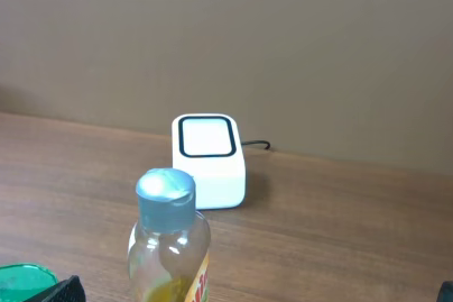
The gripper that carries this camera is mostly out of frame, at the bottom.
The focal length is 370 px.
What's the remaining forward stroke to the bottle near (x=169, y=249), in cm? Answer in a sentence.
The approach depth from the fingertips to the bottle near (x=169, y=249) is about 8.8 cm.
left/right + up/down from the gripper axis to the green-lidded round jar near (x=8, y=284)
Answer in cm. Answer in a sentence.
The alignment correction needed for the green-lidded round jar near (x=8, y=284) in the gripper's frame is 15.7 cm left and 8.9 cm down.
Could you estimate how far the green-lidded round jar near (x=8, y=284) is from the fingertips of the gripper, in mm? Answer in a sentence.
From the end effector fingertips to the green-lidded round jar near (x=8, y=284) it is 207 mm.
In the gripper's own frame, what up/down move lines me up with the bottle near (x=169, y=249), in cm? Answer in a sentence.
The TCP, moving up or down in the gripper's frame to center on the bottle near (x=169, y=249), needs to go 5.2 cm down.
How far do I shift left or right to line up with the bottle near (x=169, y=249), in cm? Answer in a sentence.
The left-right offset of the bottle near (x=169, y=249) with respect to the end effector is 4.9 cm left.
